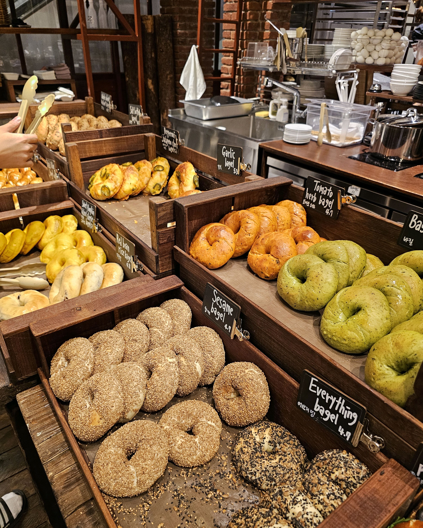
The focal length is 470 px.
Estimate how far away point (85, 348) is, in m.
0.79
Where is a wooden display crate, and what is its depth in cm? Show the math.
Location: (141, 205)
Endpoints: (66, 143), (174, 218)
Size in the image = √((174 - 66)² + (218 - 143)²) = 131 px
True size ≈ 33.3 cm
Depth = focal length × true size / size in the image = 470 × 33.3 / 131 = 119.5 cm
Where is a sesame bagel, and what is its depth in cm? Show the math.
Location: (139, 462)
Endpoints: (102, 490), (160, 427)
Size in the image = √((160 - 102)² + (490 - 427)²) = 86 px
True size ≈ 12.4 cm
Depth = focal length × true size / size in the image = 470 × 12.4 / 86 = 67.8 cm
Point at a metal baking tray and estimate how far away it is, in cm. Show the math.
Location: (216, 111)
Endpoints: (185, 109), (250, 107)
Size in the image = √((250 - 185)² + (109 - 107)²) = 65 px
True size ≈ 29.8 cm
Depth = focal length × true size / size in the image = 470 × 29.8 / 65 = 215.5 cm
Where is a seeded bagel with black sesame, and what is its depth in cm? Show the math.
Location: (268, 455)
Endpoints: (235, 443), (305, 468)
Size in the image = √((305 - 235)² + (468 - 443)²) = 74 px
True size ≈ 10.9 cm
Depth = focal length × true size / size in the image = 470 × 10.9 / 74 = 69.2 cm
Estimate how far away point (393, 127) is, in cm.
148.2
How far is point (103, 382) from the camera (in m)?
0.73
